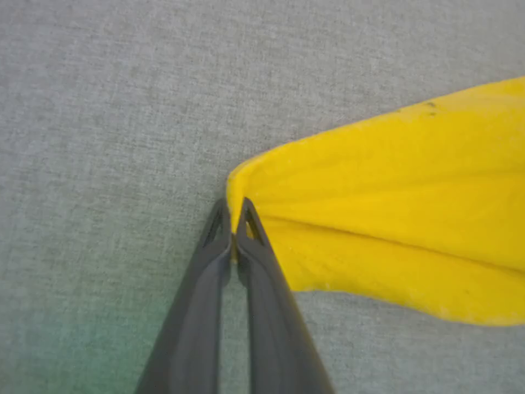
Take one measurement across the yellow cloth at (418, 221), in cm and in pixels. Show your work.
Physical span ≈ 8.7 cm
Endpoints: (396, 111), (437, 316)
Apparent span = √((437 − 396)² + (316 − 111)²) = 209 px
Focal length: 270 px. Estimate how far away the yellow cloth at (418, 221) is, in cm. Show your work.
Depth = focal length × physical span / apparent span = 270 × 8.7 / 209 = 11.2 cm
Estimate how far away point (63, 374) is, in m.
0.086
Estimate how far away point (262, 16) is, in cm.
12.4
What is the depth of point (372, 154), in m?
0.110
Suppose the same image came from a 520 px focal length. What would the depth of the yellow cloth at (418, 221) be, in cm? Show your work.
Depth = focal length × physical span / apparent span = 520 × 8.7 / 209 = 21.6 cm
